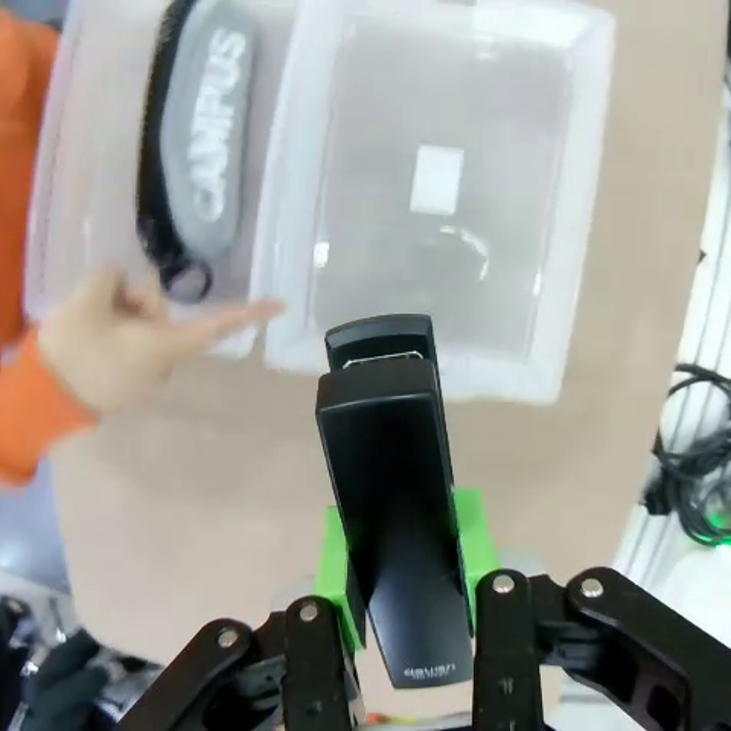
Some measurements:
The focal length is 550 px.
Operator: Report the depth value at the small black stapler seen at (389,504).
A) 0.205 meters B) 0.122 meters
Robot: B
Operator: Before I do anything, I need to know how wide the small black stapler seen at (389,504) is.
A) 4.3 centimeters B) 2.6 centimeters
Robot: B
